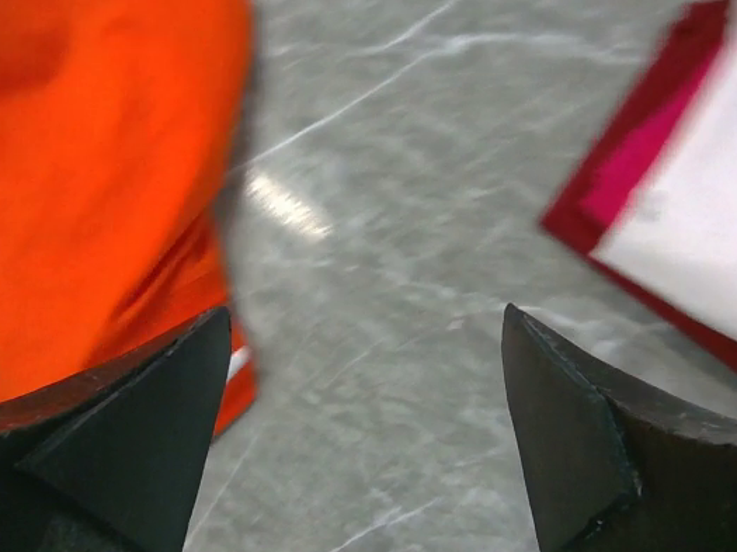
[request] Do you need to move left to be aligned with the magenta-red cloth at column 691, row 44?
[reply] nope
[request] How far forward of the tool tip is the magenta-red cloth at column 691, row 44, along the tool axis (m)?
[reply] ~0.244 m
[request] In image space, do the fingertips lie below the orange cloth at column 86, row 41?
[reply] yep
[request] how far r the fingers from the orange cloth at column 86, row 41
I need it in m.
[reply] ~0.317 m
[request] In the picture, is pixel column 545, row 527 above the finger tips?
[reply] nope
